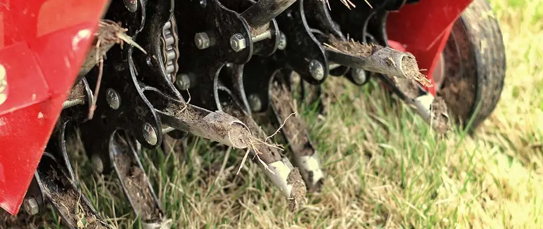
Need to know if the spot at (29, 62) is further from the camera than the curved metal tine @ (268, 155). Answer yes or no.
no
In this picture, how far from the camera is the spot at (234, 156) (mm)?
1032 millimeters
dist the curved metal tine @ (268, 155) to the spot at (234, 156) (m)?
0.216 meters
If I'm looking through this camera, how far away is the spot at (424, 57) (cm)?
99.7 centimeters
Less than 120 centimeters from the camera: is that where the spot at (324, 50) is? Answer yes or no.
yes
